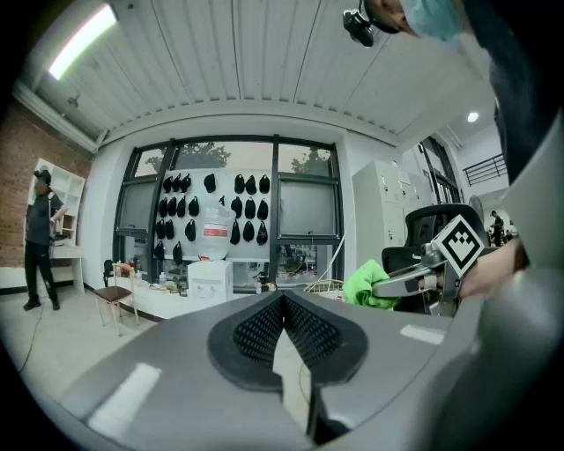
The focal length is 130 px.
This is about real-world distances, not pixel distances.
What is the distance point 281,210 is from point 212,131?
161.7cm

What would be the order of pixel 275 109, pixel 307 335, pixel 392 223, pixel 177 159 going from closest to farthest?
pixel 307 335 → pixel 392 223 → pixel 275 109 → pixel 177 159

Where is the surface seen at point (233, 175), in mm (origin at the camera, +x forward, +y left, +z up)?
(1690, 650, 671)

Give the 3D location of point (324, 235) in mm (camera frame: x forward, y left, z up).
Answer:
(1637, -545, -137)

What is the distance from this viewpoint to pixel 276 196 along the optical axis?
5.327 ft

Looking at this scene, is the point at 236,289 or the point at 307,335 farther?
the point at 236,289

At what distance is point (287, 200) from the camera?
1676 millimetres

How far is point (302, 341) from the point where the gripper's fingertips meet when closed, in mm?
46

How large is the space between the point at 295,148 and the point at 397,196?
154.4 centimetres

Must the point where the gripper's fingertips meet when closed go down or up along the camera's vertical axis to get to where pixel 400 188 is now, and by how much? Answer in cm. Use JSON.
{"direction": "up", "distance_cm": 43.9}

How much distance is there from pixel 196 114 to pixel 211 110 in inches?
8.42

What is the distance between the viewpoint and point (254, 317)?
6.8 centimetres

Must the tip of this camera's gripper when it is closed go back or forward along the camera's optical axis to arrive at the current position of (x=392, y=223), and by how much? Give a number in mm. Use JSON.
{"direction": "forward", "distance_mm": 905}

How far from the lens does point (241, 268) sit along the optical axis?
161.8 centimetres

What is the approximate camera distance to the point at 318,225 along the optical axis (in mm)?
1684

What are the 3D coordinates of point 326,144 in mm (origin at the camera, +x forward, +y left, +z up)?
(1912, -730, 1323)

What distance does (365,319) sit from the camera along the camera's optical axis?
0.06 metres

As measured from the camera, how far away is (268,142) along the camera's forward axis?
1808mm

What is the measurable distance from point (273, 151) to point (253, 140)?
0.39 m

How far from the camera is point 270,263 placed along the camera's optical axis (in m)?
1.50

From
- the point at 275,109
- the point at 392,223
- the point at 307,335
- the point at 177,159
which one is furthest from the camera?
the point at 177,159

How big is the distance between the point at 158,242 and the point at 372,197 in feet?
8.76

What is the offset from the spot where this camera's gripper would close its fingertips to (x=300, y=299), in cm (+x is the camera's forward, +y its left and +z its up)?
(-2.1, -0.6, -0.1)

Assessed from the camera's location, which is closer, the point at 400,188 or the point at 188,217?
the point at 400,188

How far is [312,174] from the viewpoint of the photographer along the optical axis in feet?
5.70

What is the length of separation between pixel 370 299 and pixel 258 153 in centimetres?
203.8
